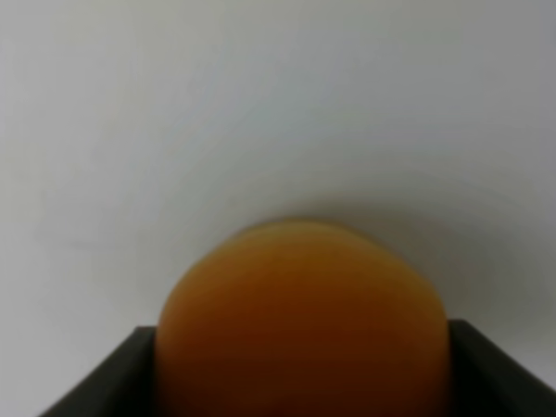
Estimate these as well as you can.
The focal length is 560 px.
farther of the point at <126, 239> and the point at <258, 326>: point at <126, 239>
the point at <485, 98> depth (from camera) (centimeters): 13.0
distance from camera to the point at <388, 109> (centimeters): 13.2
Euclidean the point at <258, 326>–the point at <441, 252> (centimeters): 6.2
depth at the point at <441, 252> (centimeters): 13.8
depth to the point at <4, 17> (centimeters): 13.2
